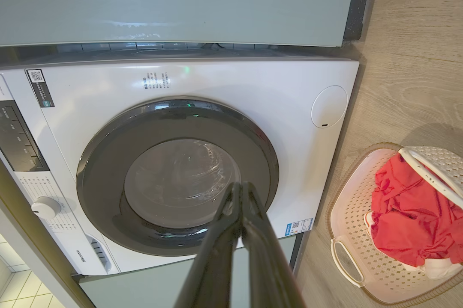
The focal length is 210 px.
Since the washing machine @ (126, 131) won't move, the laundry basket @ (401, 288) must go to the left in the image to meet it.
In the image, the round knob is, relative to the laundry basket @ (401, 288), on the left.
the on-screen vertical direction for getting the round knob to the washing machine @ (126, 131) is up
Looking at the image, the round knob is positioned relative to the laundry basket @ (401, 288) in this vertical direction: up.
